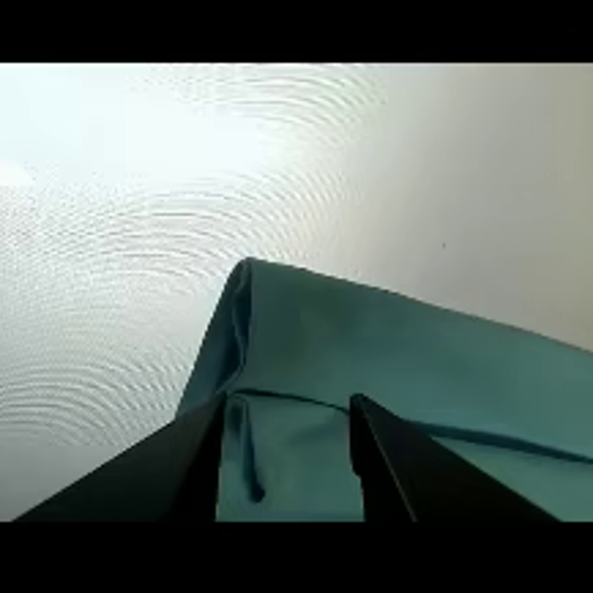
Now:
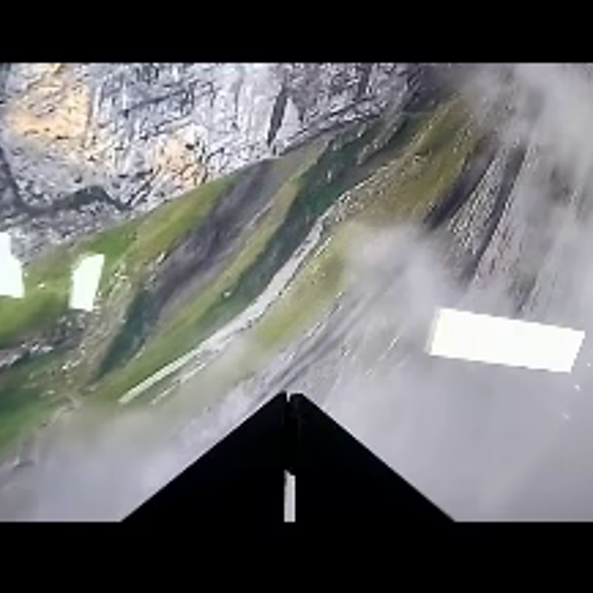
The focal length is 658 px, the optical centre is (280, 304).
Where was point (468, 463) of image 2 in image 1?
out of view
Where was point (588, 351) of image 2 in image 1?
out of view
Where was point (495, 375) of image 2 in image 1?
out of view
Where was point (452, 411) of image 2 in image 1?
out of view
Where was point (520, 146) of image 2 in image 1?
out of view
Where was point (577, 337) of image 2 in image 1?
out of view
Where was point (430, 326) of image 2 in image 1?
out of view
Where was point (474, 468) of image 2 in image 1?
out of view
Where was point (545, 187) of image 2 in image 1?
out of view
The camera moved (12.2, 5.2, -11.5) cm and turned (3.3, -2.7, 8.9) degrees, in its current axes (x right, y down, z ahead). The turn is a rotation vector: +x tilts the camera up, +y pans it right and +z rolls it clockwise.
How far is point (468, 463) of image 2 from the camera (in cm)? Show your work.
Match in image 1: out of view, so can't triangulate
Depth by eye ≈ 51.4 cm
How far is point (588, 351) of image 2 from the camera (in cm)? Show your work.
Match in image 1: out of view, so can't triangulate
Depth by eye ≈ 52.0 cm
